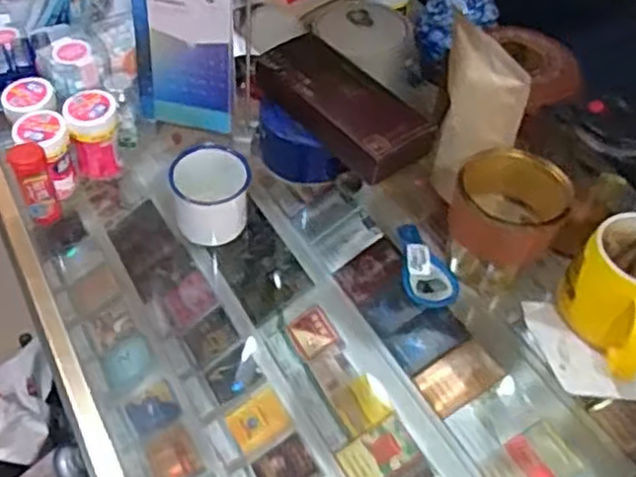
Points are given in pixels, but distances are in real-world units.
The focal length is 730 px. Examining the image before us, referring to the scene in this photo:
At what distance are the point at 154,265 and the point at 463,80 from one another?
60.6cm

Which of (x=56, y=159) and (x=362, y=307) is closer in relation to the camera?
(x=56, y=159)

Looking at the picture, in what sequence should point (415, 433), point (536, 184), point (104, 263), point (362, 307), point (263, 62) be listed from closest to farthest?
point (536, 184)
point (263, 62)
point (415, 433)
point (362, 307)
point (104, 263)

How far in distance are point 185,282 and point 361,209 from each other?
0.942ft

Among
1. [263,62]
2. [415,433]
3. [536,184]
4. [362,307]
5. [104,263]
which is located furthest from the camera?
[104,263]

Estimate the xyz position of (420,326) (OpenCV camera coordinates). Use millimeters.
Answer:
(121, 108, 962)

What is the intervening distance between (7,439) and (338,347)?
0.682 m

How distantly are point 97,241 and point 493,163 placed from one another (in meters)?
0.737

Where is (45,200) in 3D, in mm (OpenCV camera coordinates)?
(-269, -37, 684)

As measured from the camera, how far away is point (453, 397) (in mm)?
913

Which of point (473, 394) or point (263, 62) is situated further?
point (473, 394)

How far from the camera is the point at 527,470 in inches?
33.25

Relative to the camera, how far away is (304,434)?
3.096 ft

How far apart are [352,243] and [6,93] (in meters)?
0.497

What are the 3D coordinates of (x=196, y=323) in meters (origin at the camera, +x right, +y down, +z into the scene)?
(-0.181, 0.124, 1.059)

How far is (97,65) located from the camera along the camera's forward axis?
0.725 m

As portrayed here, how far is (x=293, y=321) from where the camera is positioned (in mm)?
988

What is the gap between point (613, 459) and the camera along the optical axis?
83.1 cm

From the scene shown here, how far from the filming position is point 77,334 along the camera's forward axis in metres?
1.072

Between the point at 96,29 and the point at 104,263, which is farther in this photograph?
the point at 104,263

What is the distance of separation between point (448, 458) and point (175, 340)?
0.387 m

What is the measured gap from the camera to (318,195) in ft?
3.458

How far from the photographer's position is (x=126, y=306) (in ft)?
3.613
